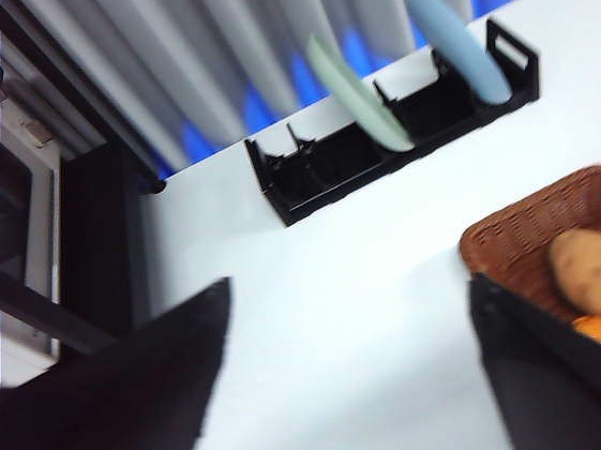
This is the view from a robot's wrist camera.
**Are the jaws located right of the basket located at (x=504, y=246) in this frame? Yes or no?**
No

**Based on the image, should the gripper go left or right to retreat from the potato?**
Left

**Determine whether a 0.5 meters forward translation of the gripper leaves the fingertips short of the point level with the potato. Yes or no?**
No

